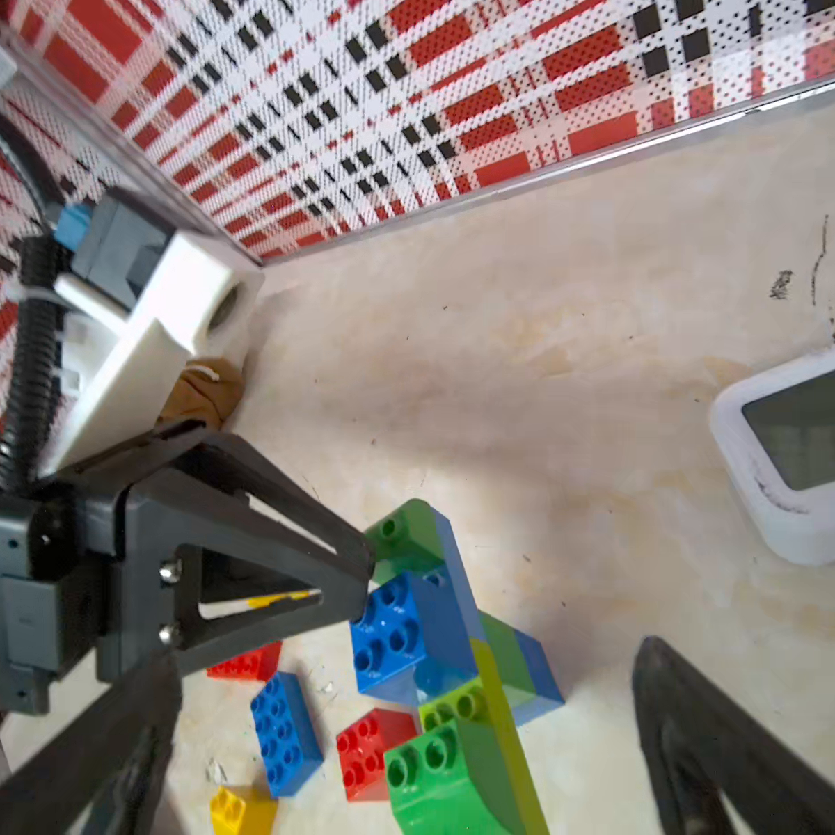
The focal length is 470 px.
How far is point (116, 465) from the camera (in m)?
0.153
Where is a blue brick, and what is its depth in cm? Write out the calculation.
Pixel: (282, 720)
Edges: (258, 740), (312, 728)
Size in pixels = sqrt((312 - 258)^2 + (740 - 728)^2) = 55 px
True size: about 4.0 cm
Distance = focal length * true size / size in pixels = 470 * 4.0 / 55 = 34.2 cm
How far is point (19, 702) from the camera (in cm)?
13.7
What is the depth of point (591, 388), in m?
0.327
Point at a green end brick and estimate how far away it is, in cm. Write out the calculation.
Pixel: (449, 784)
Edges: (391, 804), (506, 771)
Size in pixels = sqrt((506 - 391)^2 + (804 - 771)^2) = 120 px
True size: about 3.8 cm
Distance = focal length * true size / size in pixels = 470 * 3.8 / 120 = 14.9 cm
